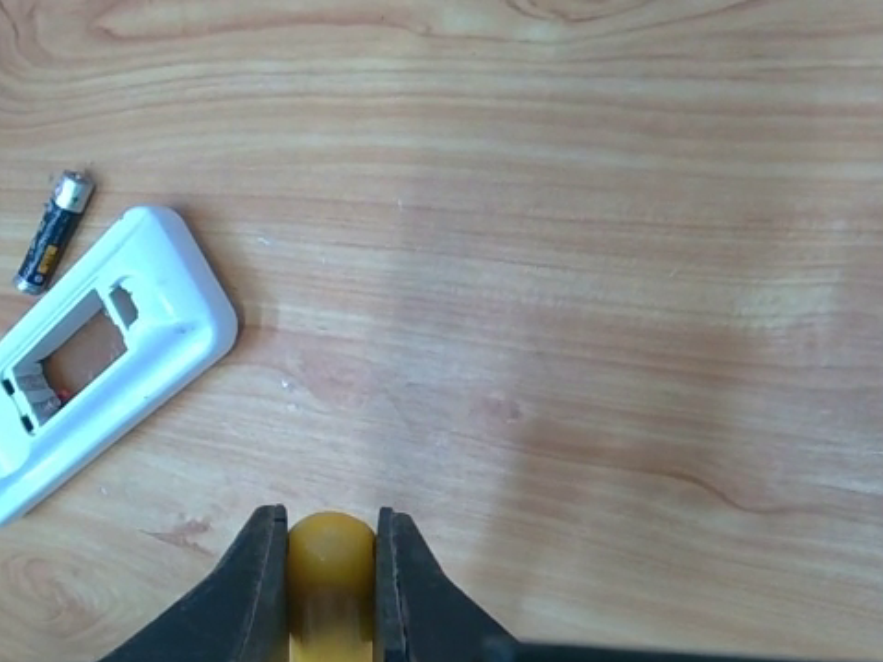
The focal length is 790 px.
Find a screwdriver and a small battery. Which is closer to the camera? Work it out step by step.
Screwdriver: at (332, 535), depth ~ 12.8 cm
Small battery: at (72, 192), depth ~ 24.2 cm
Comparison: 12.8 < 24.2
Answer: screwdriver
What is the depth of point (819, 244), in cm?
16.4
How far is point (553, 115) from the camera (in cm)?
18.3
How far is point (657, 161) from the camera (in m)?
0.175
